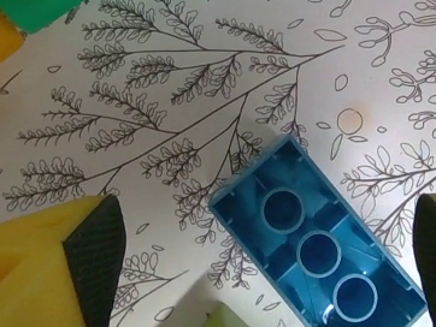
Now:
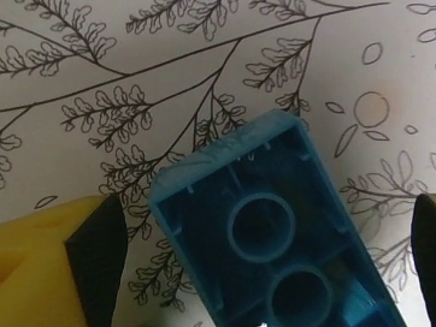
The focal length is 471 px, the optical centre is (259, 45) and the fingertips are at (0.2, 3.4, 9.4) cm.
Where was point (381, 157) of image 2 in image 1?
[365, 153]
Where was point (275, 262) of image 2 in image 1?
[298, 234]
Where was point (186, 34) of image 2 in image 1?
[211, 97]
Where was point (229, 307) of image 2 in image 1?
[274, 267]
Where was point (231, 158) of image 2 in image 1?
[253, 169]
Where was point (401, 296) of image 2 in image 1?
[403, 251]
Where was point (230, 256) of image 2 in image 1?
[267, 233]
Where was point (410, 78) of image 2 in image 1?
[372, 93]
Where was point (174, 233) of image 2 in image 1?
[227, 223]
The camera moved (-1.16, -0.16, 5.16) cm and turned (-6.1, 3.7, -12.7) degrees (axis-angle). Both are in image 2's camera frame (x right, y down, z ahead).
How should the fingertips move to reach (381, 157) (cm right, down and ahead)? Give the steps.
Same point in image 1: (365, 153)
Lens distortion: small
Corrected for the turn = (365, 153) rotated by (6.1, -3.7, 12.7) degrees = (312, 117)
Disparity in x = 312 − 381 = -69 px
Pixels from centre = 312 − 259 = 53 px
Depth = (focal length × move right − pixels from centre × move ahead) ÷ disparity = (471 × (-1.16) − 53 × 5.16) ÷ (-69) = (-546.36 − 273.48) ÷ (-69) = -819.84 ÷ (-69) = 11.9 cm
Right of the camera = (x − centre x) × depth ÷ focal length = (381 − 259) × 11.9 ÷ 471 = 3.1 cm
Down from the camera = (y − centre y) × depth ÷ focal length = (157 − 45) × 11.9 ÷ 471 = 2.8 cm
From the fingertips = (right, down, depth) − fingertips = (3.1, 2.8, 11.9) − (0.2, 3.4, 9.4) = (2.9, -0.6, 2.5) cm
Between the fingers? no
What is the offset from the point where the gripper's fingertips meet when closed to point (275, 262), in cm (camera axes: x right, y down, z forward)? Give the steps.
Same point in image 1: (298, 234)
Lens distortion: small
Corrected for the turn = (298, 234) rotated by (6.1, -3.7, 12.7) degrees = (231, 179)
Disparity in y = 179 − 262 = -83 px
Pixels from centre = 179 − 45 = 134 px
Depth = (focal length × move down − pixels from centre × move ahead) ÷ disparity = (471 × (-0.16) − 134 × 5.16) ÷ (-83) = (-75.36 − 691.44) ÷ (-83) = -766.8 ÷ (-83) = 9.2 cm
Right of the camera = (x − centre x) × depth ÷ focal length = (275 − 259) × 9.2 ÷ 471 = 0.3 cm
Down from the camera = (y − centre y) × depth ÷ focal length = (262 − 45) × 9.2 ÷ 471 = 4.2 cm
From the fingertips = (right, down, depth) − fingertips = (0.3, 4.2, 9.2) − (0.2, 3.4, 9.4) = (0.1, 0.8, -0.2) cm
Between the fingers? yes
